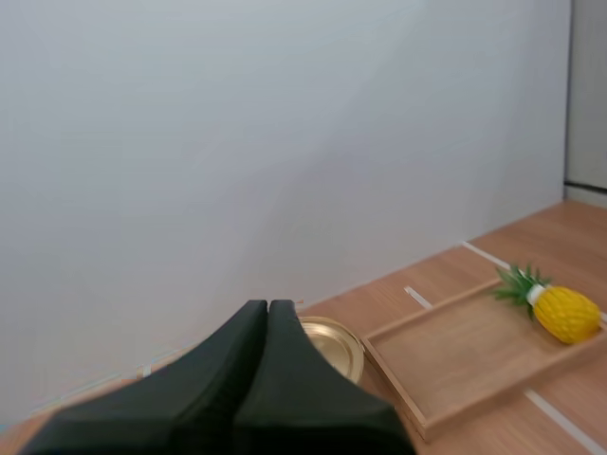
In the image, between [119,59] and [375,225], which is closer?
[119,59]

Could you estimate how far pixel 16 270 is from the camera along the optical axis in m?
0.487

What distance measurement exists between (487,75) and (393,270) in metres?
0.375

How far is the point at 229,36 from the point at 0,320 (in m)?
0.496

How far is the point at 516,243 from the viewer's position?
67.4 centimetres

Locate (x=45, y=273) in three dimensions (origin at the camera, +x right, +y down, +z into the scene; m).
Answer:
(-0.362, 0.065, 0.500)

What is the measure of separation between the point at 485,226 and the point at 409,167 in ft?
0.745

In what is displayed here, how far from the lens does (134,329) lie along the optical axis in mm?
567

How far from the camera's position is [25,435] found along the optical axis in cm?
53.6

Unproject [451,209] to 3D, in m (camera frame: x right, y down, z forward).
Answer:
(0.264, -0.032, 0.687)

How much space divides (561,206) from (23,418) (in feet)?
3.388

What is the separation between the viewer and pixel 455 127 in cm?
63.0

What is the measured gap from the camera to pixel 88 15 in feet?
1.380

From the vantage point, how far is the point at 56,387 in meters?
0.558

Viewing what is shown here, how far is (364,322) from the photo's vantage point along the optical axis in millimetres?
583

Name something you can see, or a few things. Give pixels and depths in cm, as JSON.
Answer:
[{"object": "pot lid", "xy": [332, 346], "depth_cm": 45.6}]
